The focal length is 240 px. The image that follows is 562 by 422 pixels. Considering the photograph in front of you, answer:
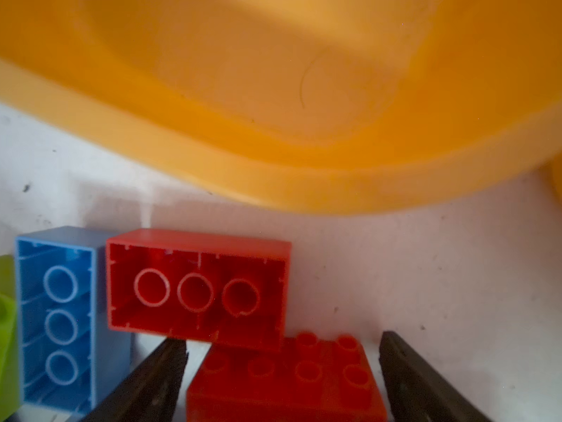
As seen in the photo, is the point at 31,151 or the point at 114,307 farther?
the point at 31,151

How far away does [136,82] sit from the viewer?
0.09 meters

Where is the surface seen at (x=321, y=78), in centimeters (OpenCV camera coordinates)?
(1.5, -4.6, 8.8)

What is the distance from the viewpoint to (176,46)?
0.298 feet

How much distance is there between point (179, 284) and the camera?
8.3 centimetres

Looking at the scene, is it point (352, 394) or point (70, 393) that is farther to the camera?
point (70, 393)

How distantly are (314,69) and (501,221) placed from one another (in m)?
0.09

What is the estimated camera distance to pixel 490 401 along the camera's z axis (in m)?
0.10

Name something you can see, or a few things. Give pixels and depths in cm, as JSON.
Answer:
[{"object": "hollow-side-up red brick", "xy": [198, 288], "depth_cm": 8.8}, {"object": "studs-up red brick", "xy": [284, 383], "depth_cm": 8.0}, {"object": "hollow-side-up blue brick", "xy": [60, 317], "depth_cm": 9.3}]

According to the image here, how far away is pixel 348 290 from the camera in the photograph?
0.10 meters

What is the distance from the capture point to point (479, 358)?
98 millimetres

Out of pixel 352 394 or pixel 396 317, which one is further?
pixel 396 317

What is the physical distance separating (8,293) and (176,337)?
0.251 feet

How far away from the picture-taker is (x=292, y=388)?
0.08m

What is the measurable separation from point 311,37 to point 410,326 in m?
0.11

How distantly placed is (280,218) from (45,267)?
0.10 m

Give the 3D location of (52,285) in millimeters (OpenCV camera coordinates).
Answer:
(-87, 26, 90)

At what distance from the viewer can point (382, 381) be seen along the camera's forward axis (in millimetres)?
103
